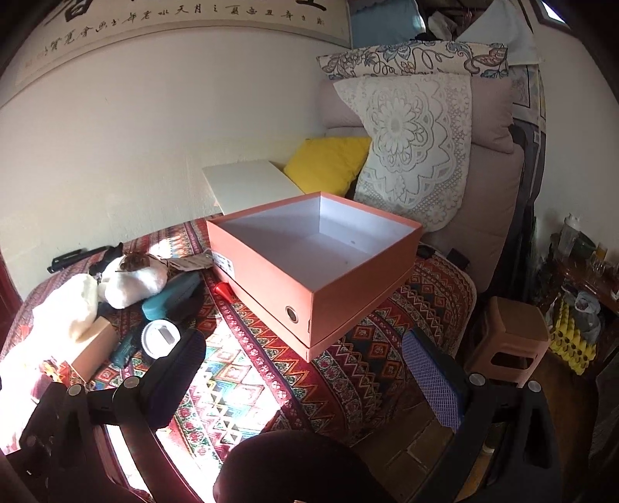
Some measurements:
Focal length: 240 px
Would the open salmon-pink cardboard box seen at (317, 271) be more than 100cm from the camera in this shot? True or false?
false
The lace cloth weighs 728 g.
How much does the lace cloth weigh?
728 g
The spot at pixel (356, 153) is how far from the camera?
The depth is 81.6cm.
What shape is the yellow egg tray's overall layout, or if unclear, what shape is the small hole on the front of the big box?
The small hole on the front of the big box is round.
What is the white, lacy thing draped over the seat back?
A lace cloth
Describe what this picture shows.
A large open box sits on a colourful patterned cloth beside assorted small items, with a yellow cushion and a lace-draped seat back behind it and parts of a gripper in the foreground.
